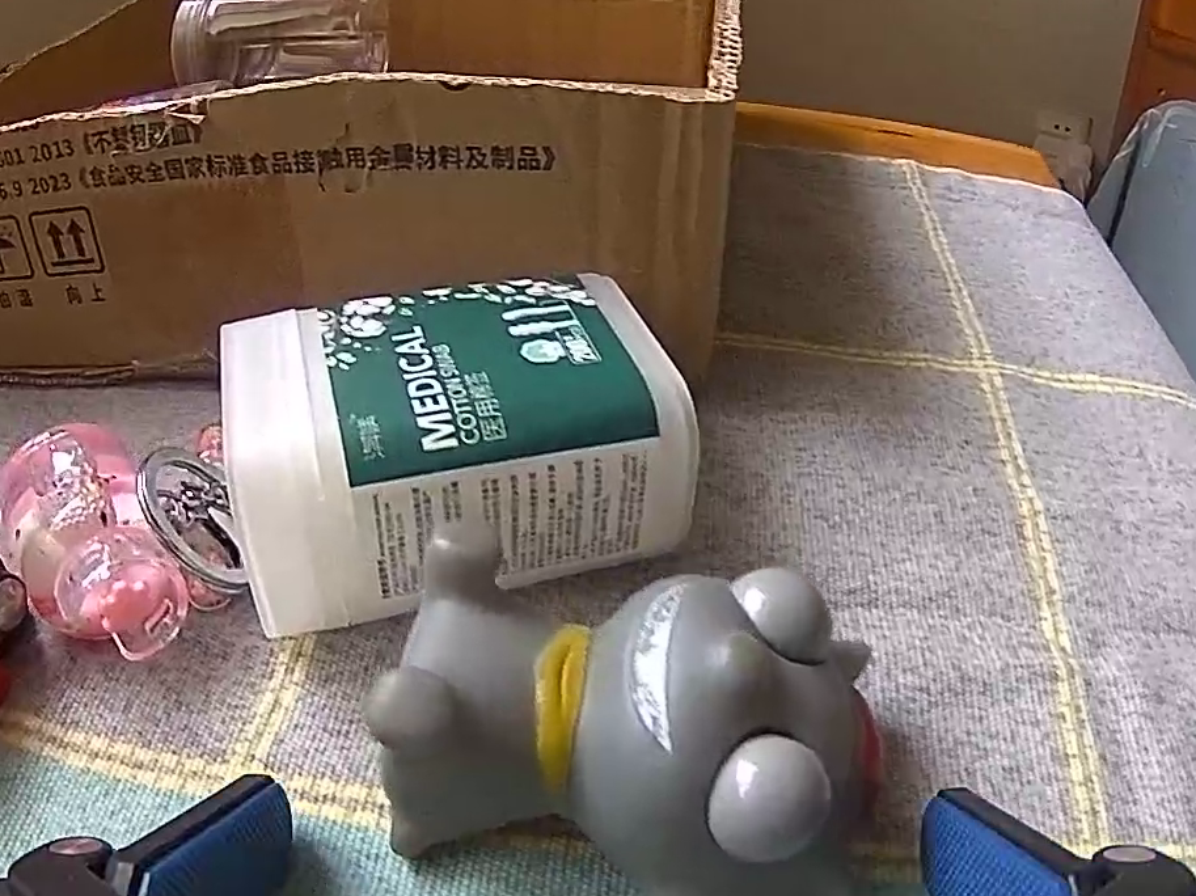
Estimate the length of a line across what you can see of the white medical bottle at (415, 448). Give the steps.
Real size ~ 8.1 cm
Opposite edges: (228, 484), (690, 397)
Apparent size = sqrt((690 - 228)**2 + (484 - 397)**2) = 470 px
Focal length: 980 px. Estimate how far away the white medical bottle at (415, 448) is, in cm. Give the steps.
Depth = focal length * real size / apparent size = 980 * 8.1 / 470 = 16.9 cm
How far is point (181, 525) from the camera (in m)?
0.168
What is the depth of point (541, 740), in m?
0.123
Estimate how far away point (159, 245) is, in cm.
21.1
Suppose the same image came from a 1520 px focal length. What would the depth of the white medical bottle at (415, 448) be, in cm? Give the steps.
Depth = focal length * real size / apparent size = 1520 * 8.1 / 470 = 26.2 cm
